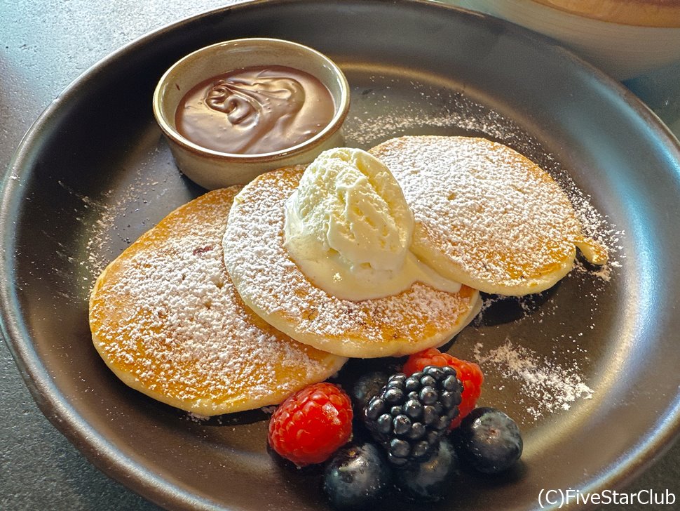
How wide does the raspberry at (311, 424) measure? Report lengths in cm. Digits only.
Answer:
2.7
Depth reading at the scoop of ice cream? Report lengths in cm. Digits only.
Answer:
25.3
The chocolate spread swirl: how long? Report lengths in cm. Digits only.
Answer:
6.4
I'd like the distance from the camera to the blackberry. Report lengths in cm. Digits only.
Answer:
22.1
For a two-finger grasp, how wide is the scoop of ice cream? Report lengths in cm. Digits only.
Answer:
5.2
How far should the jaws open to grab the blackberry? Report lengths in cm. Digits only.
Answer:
2.2
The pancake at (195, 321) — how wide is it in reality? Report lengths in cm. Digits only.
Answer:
7.6
